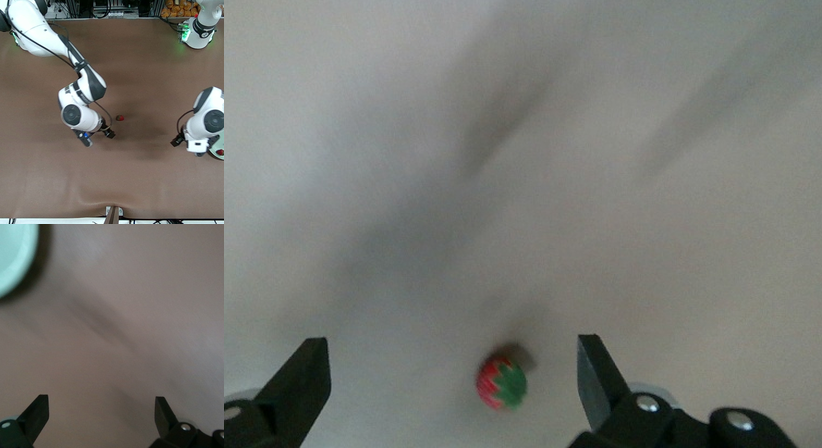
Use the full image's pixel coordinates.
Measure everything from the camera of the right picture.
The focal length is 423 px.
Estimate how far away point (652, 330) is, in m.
0.264
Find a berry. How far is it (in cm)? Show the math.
Location: (501, 383)
Edges: (480, 366), (523, 398)
Apparent size = sqrt((523 - 480)**2 + (398 - 366)**2) = 54 px
True size ~ 3.5 cm
Distance = focal length * true size / apparent size = 423 * 3.5 / 54 = 27.4 cm
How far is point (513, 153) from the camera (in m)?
0.224
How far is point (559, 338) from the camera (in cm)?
27.2
